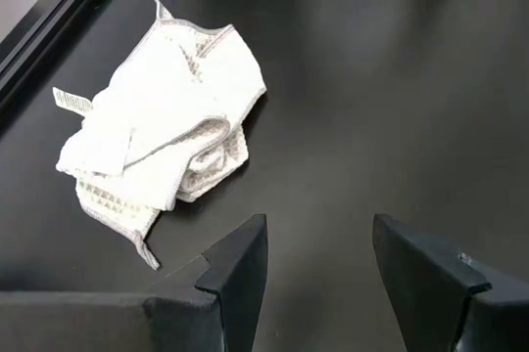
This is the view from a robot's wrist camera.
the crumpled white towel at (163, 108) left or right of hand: left
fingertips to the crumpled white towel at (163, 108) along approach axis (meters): 0.178
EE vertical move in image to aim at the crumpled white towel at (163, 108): up
